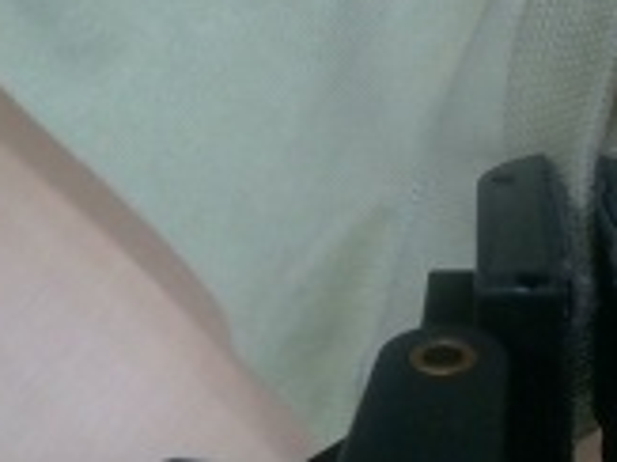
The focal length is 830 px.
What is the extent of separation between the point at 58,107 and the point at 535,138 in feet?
0.366

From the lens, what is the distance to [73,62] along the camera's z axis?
0.181m

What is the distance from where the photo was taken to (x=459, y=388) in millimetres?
66

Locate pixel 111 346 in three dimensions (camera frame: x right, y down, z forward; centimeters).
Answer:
(-3.7, 2.2, 17.2)

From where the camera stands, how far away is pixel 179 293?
0.563ft

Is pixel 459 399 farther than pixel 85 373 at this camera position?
No

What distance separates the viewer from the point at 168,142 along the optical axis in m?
0.170

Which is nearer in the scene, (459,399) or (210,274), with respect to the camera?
(459,399)

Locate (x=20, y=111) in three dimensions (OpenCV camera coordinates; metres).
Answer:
(-0.060, -0.026, 0.194)

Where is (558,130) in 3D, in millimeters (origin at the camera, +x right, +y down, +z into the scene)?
(33, -13, 104)

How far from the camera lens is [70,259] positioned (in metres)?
0.180

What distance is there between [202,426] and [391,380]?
100 mm

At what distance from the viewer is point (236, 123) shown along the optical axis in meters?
0.163

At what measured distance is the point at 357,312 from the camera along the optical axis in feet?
0.446

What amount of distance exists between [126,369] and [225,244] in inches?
1.27

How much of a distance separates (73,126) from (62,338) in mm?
43

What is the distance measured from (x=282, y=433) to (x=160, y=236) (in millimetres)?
48

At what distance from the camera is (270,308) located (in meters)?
0.147

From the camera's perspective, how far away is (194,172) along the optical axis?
0.545 ft

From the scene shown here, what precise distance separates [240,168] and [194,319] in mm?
32
